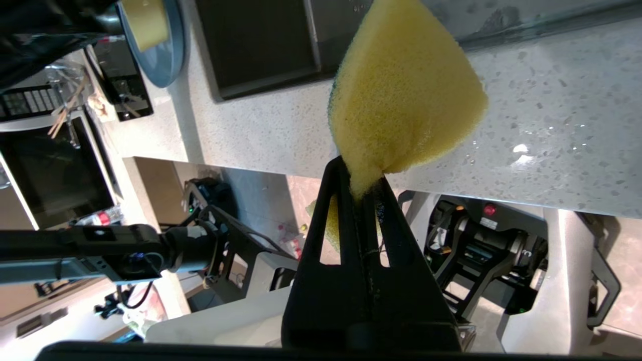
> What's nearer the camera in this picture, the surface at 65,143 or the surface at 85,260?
the surface at 85,260
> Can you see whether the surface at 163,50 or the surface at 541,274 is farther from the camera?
the surface at 541,274
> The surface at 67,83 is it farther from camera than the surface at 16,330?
no
